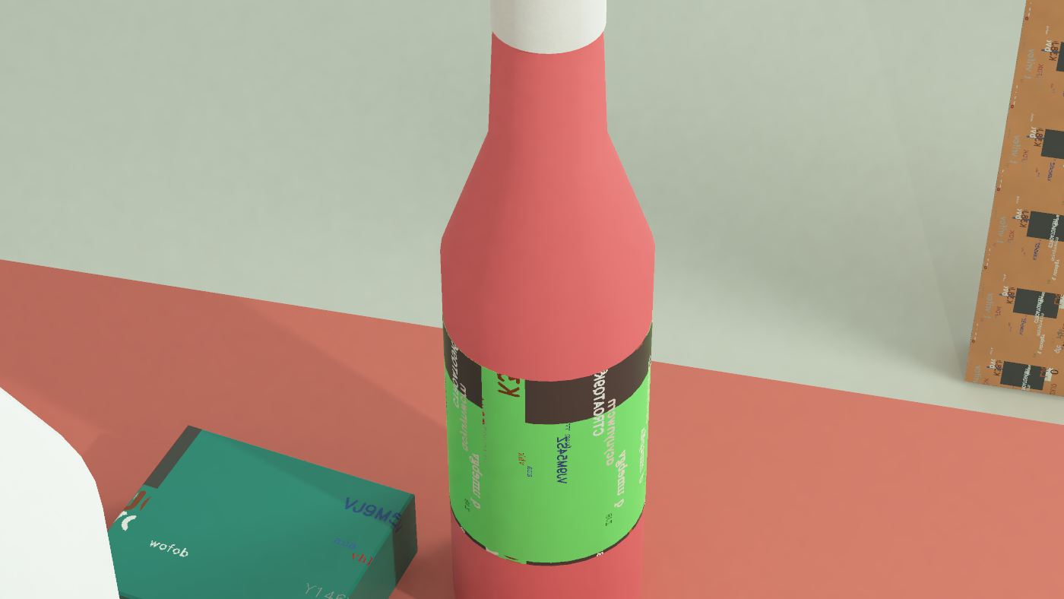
Along the camera's viewing axis, the spot at [794, 5] is 252.2 cm out.
Between the spot at [439, 475] and the spot at [71, 248], the one that lies farther from the camera is the spot at [71, 248].
Between the spot at [526, 414] and the spot at [708, 11], the lens is nearest to the spot at [526, 414].
By my estimate, the spot at [492, 454] is 65.5 cm from the camera.
Relative to the camera, the spot at [599, 30] sits at a depth of 58.0 cm.
Straight-line distance, the spot at [599, 30] to the spot at [492, 454]: 13.8 cm.
The spot at [794, 5] and the spot at [708, 11] sit about 9.6 cm from each other.
